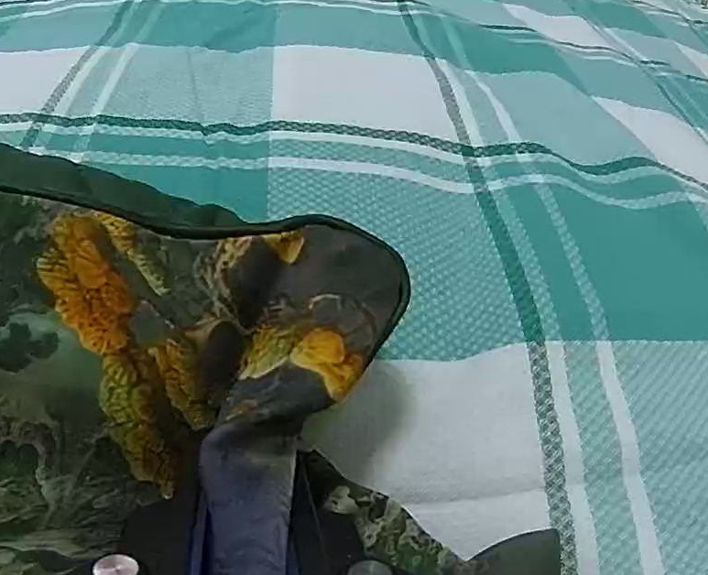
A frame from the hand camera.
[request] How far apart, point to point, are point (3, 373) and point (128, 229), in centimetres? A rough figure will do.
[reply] About 4 centimetres
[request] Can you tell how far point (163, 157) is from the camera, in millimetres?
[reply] About 192 millimetres
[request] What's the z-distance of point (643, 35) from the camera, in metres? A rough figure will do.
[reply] About 0.41 metres
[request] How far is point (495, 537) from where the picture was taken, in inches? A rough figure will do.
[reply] About 5 inches
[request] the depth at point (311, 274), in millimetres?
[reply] About 113 millimetres
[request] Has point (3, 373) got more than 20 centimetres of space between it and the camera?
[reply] No
